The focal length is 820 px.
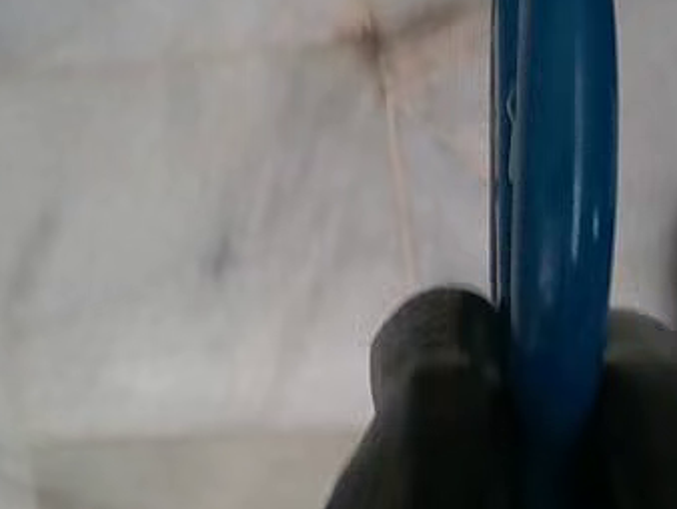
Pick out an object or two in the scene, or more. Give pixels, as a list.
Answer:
- blue hanger (557, 71)

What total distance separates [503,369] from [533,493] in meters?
0.011

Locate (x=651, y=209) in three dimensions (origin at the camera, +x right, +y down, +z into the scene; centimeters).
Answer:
(23.7, -3.4, 59.3)

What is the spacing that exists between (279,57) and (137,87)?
4.94 inches

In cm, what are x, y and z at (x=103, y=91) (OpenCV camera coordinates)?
(-19.3, -13.5, 70.7)

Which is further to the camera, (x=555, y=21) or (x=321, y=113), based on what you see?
(x=321, y=113)

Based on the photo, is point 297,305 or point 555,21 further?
point 297,305

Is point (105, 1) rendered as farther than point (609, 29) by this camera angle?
Yes

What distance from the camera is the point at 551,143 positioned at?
2.56 inches

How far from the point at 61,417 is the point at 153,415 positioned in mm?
91

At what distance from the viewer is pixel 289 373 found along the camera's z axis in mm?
700

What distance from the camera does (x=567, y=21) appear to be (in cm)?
6.4

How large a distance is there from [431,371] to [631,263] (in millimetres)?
572

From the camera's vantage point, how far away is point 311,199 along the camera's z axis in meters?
0.669

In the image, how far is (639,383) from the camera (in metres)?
0.069

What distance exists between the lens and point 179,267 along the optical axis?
2.337ft

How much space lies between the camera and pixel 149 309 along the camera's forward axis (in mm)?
727

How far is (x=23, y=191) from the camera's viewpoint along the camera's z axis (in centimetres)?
74.5
